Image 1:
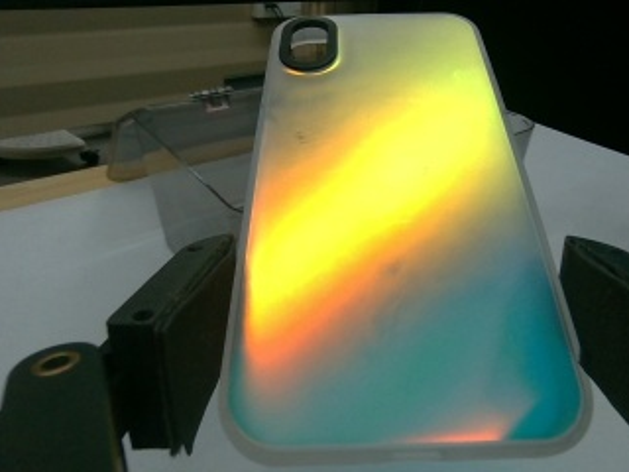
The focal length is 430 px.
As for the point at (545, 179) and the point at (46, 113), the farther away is the point at (46, 113).
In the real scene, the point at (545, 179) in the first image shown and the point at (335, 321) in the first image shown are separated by 423 mm, point to point.
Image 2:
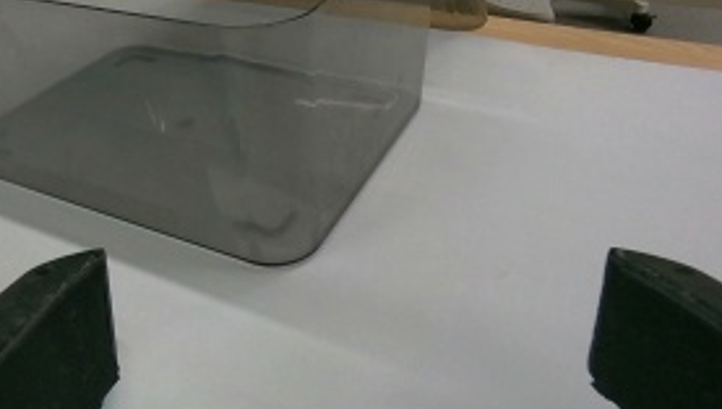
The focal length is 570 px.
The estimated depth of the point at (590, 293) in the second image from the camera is 216 mm.
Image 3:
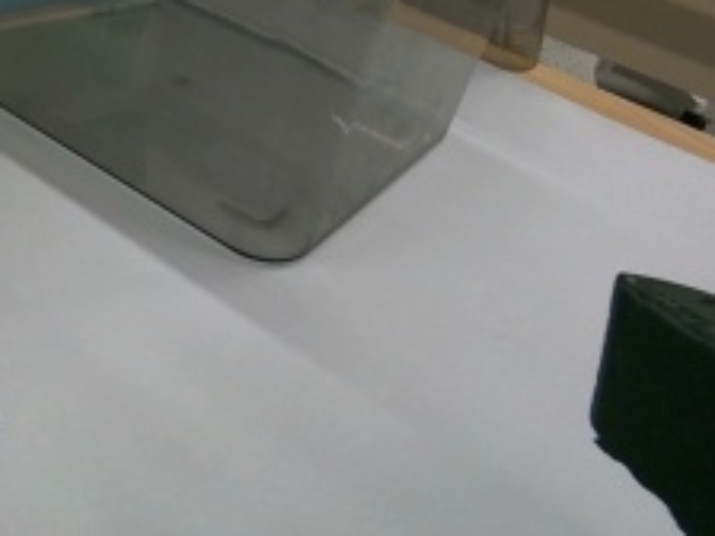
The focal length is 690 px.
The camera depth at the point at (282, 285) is 240 mm.
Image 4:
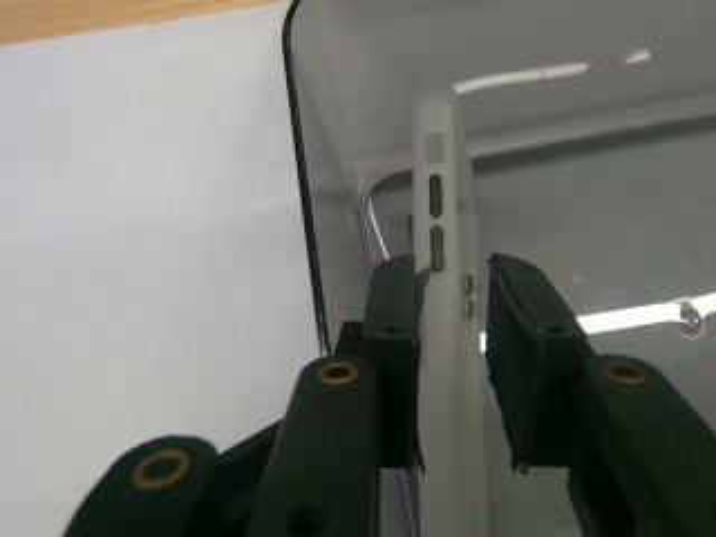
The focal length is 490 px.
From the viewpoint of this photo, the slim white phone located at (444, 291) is 93 mm away.
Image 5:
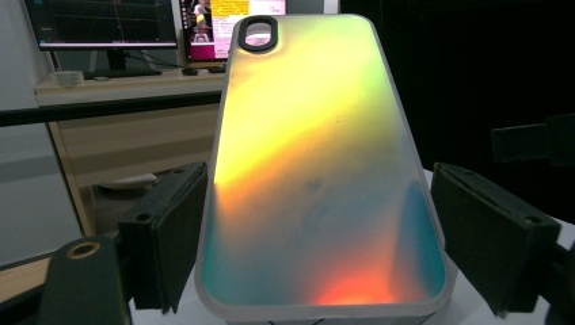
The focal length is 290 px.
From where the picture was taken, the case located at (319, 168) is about 95 mm away.
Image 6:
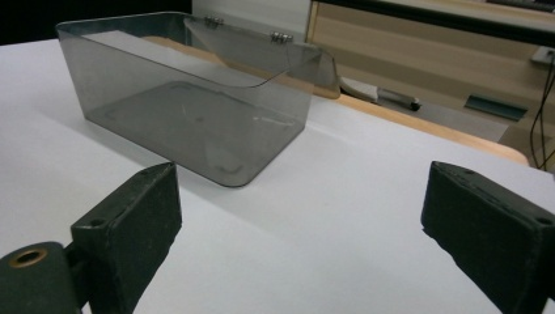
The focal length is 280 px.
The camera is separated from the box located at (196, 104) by 221 mm.
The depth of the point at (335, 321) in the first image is 84 mm.
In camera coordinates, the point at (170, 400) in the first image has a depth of 71 mm.
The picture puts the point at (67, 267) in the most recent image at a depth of 55 mm.
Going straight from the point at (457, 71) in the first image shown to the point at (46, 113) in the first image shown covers 1381 mm.
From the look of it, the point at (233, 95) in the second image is 177 mm from the camera.
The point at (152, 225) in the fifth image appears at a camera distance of 64 mm.
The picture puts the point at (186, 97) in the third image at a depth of 220 mm.
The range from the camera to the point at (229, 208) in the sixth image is 238 mm.
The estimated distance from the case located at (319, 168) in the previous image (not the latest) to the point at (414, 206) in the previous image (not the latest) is 31 mm.
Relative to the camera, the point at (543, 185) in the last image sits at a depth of 323 mm.
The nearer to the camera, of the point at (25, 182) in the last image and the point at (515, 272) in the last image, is the point at (515, 272) in the last image.
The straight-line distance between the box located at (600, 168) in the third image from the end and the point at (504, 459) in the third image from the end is 119 mm.
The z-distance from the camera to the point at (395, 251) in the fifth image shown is 81 mm.
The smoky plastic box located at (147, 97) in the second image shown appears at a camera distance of 190 mm.
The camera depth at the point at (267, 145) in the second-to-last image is 101 mm.
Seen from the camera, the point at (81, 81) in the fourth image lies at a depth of 236 mm.
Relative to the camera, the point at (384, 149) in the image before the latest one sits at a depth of 99 mm.
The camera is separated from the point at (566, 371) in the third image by 249 mm.
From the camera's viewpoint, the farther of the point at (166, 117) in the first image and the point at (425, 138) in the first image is the point at (166, 117) in the first image.
